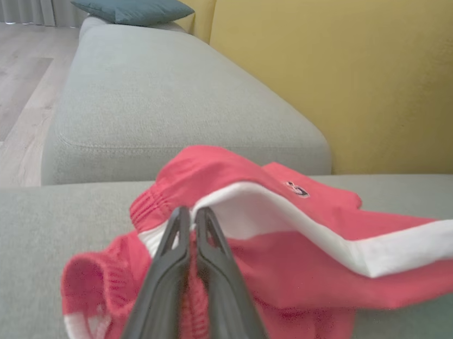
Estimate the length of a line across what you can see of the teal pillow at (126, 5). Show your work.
Real size ≈ 65.5 cm
Edges: (72, 0), (194, 13)
Size in the image = √((194 - 72)² + (13 - 0)²) = 123 px
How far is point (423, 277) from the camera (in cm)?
16.1
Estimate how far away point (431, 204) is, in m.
0.323
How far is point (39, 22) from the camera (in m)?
2.792
